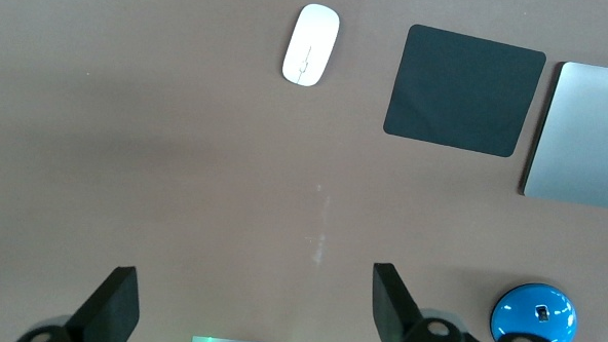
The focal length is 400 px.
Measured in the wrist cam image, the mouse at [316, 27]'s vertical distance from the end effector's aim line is 0.157m up.
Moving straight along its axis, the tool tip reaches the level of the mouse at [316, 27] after 0.394m.
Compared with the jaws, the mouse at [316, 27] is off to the right.
